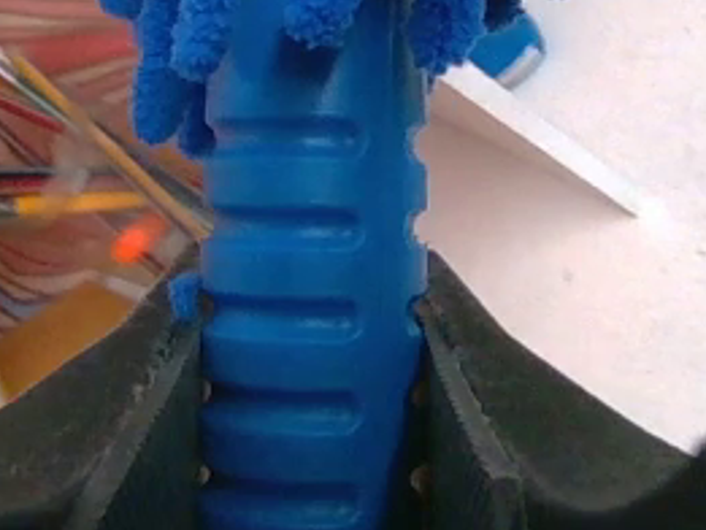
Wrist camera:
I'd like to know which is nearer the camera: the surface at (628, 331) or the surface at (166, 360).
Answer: Looks like the surface at (166, 360).
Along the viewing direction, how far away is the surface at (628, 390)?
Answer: It's roughly 0.461 m from the lens.
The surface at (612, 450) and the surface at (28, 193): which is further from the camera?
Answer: The surface at (28, 193) is the more distant one.
